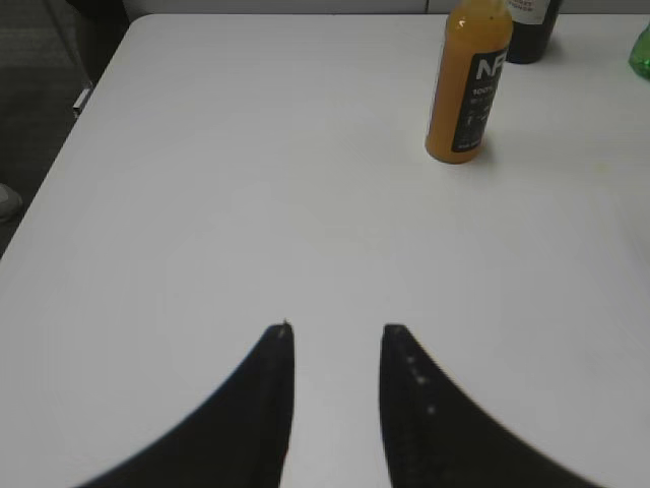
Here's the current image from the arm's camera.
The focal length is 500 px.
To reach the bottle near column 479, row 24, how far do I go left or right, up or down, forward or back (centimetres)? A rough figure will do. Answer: Move the gripper 10 centimetres right, 8 centimetres up and 26 centimetres forward.
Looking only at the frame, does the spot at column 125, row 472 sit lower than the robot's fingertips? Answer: Yes.
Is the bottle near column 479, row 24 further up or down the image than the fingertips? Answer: In the image, the bottle near column 479, row 24 appears further up.
